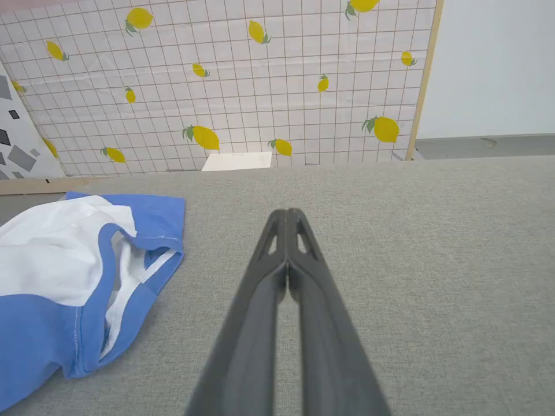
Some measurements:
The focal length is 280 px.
Input: If I'm looking through this camera, how far away is the point at 171,40?
1) 152.2 centimeters 2) 37.9 centimeters 3) 18.9 centimeters 4) 75.9 centimeters
Output: 4) 75.9 centimeters
Input: In this image, which is closer: the point at 336,84 or the point at 404,200?
1) the point at 404,200 2) the point at 336,84
Output: 1) the point at 404,200
Input: Tell me the distance from the camera to the point at 400,340.
1) 13.6 centimeters 2) 21.6 centimeters
Output: 2) 21.6 centimeters
Input: Let me know how far beyond the point at 135,210 the point at 290,66 sits along the viewing direction.
1) 45.9 centimeters 2) 13.2 centimeters 3) 30.3 centimeters 4) 20.0 centimeters
Output: 1) 45.9 centimeters
Input: How far away from the viewer does the point at 240,236 sit?
1) 31.8 centimeters 2) 66.5 centimeters 3) 139.3 centimeters
Output: 1) 31.8 centimeters
Input: From the point at 240,236, how far is the point at 290,66?
1) 135.4 centimeters 2) 65.3 centimeters 3) 31.5 centimeters
Output: 2) 65.3 centimeters
